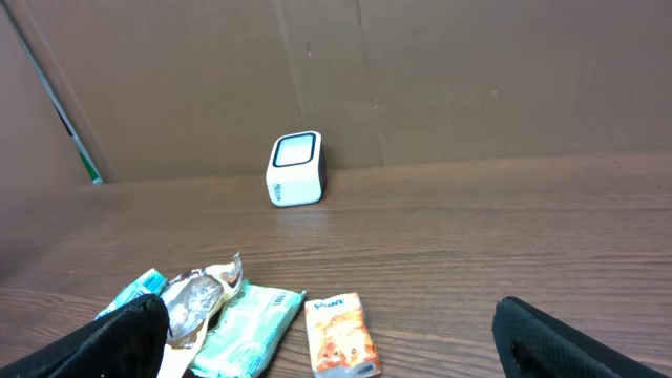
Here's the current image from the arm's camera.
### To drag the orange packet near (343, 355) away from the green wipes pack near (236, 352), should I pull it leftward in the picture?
No.

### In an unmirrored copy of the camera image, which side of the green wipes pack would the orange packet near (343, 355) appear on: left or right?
Right.

